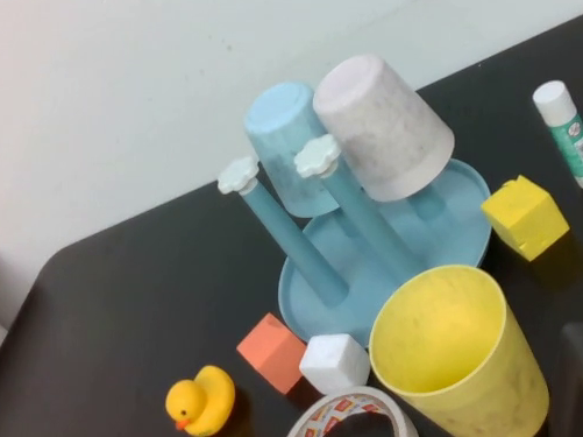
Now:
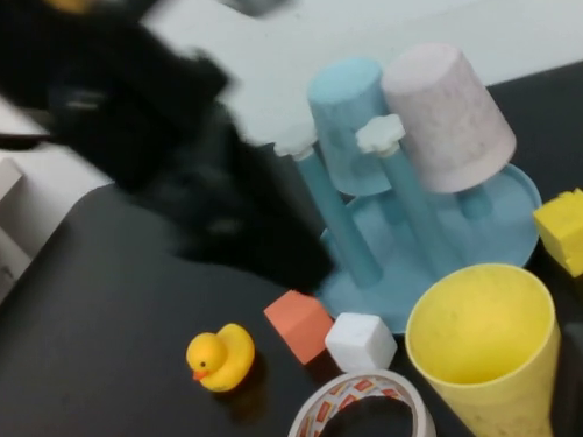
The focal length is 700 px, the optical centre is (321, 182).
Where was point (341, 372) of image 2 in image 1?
[321, 395]
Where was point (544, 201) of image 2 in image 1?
[491, 191]
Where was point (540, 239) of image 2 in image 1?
[493, 229]
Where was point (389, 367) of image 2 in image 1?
[366, 383]
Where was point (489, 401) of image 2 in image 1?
[458, 403]
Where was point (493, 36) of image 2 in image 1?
[421, 37]
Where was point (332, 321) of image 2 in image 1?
[304, 346]
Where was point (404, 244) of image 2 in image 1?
[365, 256]
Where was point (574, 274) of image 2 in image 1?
[530, 258]
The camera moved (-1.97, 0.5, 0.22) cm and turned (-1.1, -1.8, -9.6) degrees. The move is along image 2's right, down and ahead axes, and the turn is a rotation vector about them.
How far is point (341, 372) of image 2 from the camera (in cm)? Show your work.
Match in image 1: (321, 395)
Lens distortion: small
Corrected for the turn = (321, 395) rotated by (1.1, 1.8, 9.6) degrees = (309, 379)
Disparity in x = 309 - 341 = -32 px
Pixels from centre = 309 - 321 = -12 px
Depth = (focal length × move right - pixels from centre × move ahead) / disparity = (700 × (-1.97) - (-12) × 0.22) / (-32) = (-1379 - (-2.64)) / (-32) = -1376.36 / (-32) = 43.0 cm
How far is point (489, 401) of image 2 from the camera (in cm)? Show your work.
Match in image 1: (458, 403)
Lens distortion: small
Corrected for the turn = (458, 403) rotated by (1.1, 1.8, 9.6) degrees = (442, 411)
Disparity in x = 442 - 489 = -47 px
Pixels from centre = 442 - 321 = 121 px
Depth = (focal length × move right - pixels from centre × move ahead) / disparity = (700 × (-1.97) - 121 × 0.22) / (-47) = (-1379 - 26.62) / (-47) = -1405.62 / (-47) = 29.9 cm
